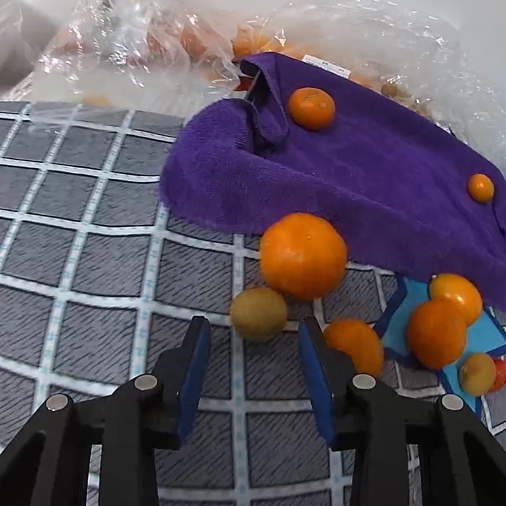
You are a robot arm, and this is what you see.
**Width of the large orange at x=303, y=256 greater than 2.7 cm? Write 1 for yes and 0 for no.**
1

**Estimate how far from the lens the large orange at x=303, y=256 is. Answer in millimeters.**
129

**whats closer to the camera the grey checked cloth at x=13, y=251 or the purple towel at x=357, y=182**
grey checked cloth

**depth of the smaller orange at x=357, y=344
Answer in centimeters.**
11.6

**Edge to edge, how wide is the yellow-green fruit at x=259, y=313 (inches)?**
0.9

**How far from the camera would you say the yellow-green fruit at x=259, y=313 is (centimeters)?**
12.1

